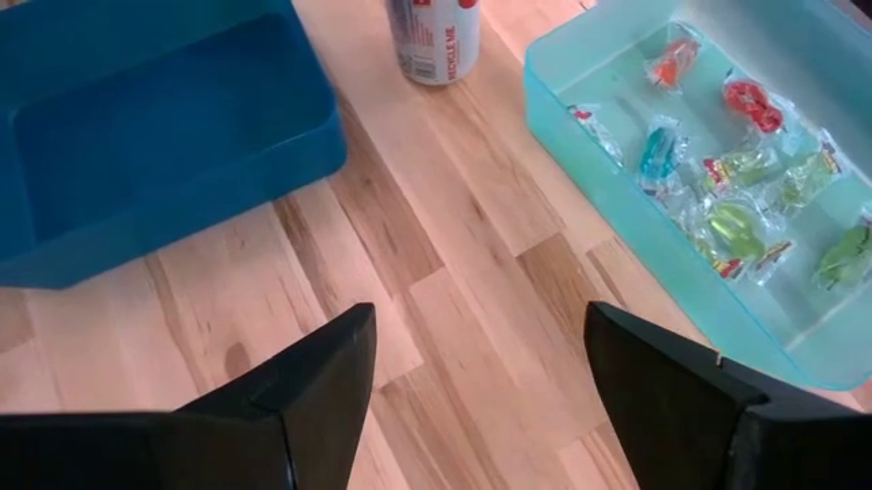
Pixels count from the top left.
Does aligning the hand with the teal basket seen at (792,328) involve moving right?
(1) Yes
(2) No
1
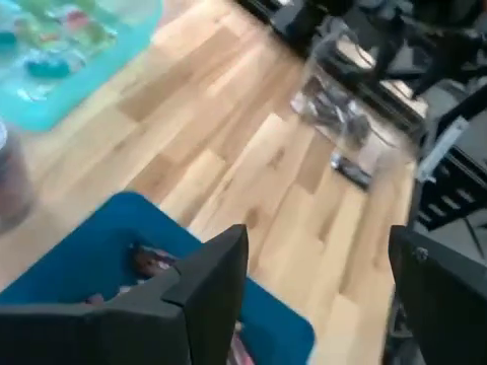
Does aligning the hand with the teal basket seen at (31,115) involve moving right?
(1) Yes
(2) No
2
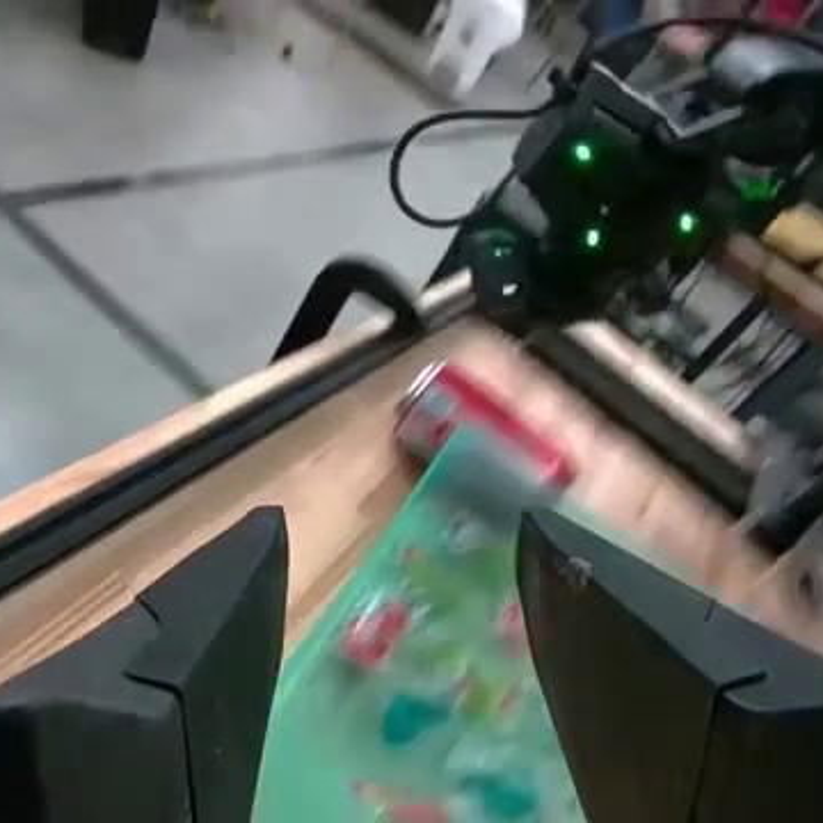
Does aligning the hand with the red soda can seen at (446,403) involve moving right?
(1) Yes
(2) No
1
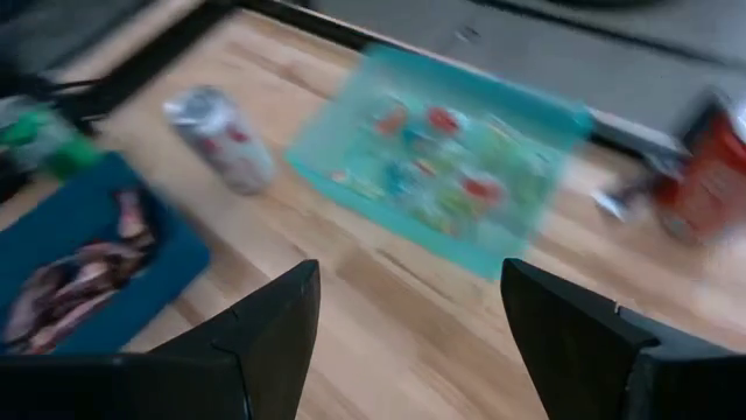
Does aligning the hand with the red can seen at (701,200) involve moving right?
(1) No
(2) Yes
2
